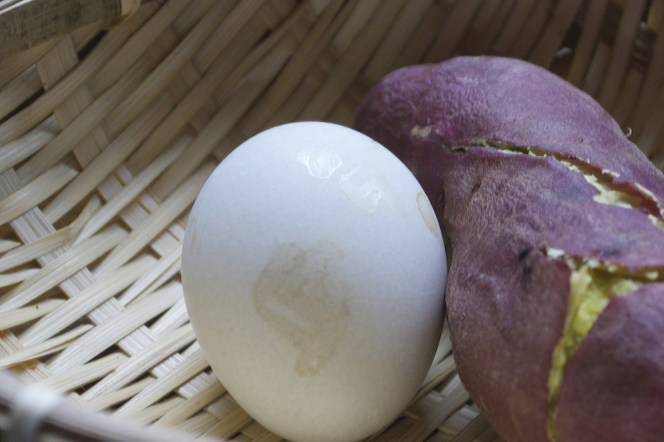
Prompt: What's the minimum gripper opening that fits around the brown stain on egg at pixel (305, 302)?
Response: About 1.7 cm.

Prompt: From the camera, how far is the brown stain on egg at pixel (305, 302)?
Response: About 26.0 cm.

